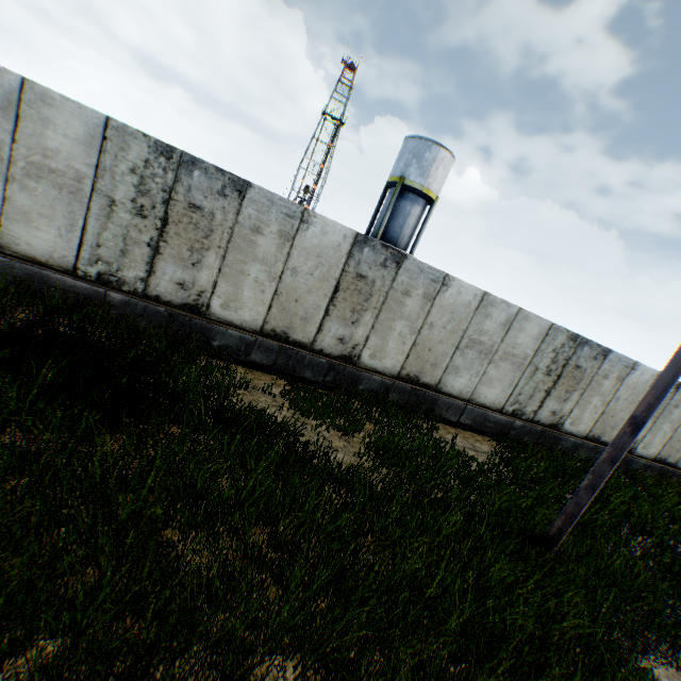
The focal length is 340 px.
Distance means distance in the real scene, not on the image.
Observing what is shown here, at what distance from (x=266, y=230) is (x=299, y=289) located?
142 centimetres

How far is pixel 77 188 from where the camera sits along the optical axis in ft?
20.2

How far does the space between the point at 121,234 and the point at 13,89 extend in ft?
8.32

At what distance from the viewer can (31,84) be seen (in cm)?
556

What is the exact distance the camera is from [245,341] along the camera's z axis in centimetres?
770

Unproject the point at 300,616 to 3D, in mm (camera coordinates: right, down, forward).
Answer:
(-333, 2306, 2844)

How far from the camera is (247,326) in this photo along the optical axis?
7.63 meters

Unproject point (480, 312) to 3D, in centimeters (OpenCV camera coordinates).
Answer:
(361, -73, 879)

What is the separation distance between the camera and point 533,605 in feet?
13.4

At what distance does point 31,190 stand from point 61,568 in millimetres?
6475

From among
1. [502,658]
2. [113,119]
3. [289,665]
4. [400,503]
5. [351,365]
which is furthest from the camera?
[351,365]

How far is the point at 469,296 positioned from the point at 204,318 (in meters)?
6.34

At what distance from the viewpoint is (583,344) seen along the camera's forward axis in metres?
9.88

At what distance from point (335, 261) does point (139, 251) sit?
3.93 metres

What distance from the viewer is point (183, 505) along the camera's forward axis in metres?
3.58

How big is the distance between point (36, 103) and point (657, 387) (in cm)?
1058

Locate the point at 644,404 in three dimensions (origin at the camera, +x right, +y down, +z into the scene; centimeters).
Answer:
(434, 92, 486)

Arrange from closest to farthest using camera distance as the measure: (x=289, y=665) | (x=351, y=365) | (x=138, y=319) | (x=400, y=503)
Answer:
(x=289, y=665), (x=400, y=503), (x=138, y=319), (x=351, y=365)

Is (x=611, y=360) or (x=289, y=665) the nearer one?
(x=289, y=665)

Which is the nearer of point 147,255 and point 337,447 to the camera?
point 337,447

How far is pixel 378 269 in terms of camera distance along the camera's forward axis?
7.84 metres

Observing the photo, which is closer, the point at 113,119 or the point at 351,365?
the point at 113,119

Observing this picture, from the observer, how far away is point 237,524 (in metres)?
3.67
